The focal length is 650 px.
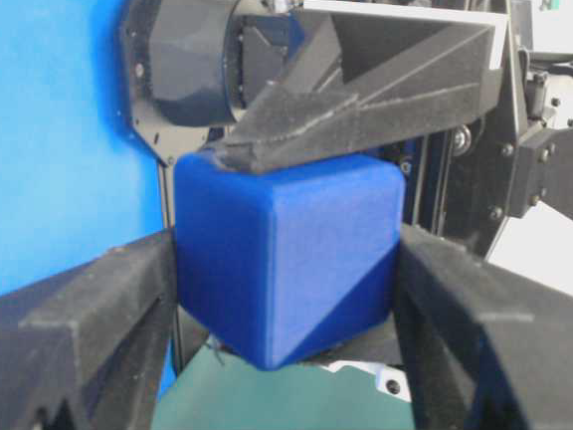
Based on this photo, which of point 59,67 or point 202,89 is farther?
point 202,89

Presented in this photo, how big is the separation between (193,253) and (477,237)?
116 millimetres

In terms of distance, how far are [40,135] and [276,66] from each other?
0.214 metres

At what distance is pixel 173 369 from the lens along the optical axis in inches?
28.84

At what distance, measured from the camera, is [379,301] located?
0.143m

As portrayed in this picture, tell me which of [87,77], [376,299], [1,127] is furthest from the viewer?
[87,77]

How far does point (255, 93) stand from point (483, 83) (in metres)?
0.434

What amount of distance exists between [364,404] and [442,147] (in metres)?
0.582

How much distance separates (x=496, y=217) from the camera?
214mm

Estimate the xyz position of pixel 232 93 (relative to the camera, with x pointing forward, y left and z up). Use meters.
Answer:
(0.581, 0.049, 0.109)

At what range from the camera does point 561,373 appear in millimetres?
72

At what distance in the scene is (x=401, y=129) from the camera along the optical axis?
0.151 m

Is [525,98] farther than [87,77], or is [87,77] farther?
[87,77]

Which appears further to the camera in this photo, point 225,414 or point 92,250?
point 225,414

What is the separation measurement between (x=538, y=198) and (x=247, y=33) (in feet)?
1.340

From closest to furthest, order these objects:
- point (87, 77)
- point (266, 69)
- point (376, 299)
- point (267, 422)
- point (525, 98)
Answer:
point (376, 299) → point (525, 98) → point (87, 77) → point (266, 69) → point (267, 422)

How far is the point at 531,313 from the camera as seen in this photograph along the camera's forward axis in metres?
0.086

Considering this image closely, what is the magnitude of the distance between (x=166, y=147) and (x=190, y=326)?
0.775 ft

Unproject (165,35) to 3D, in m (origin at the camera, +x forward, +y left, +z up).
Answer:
(0.565, 0.105, 0.156)

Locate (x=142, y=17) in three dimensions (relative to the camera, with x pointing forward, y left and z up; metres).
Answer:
(0.554, 0.123, 0.169)

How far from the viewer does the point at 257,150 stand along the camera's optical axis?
5.12 inches

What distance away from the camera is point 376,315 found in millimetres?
144

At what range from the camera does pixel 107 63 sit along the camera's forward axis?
0.546m
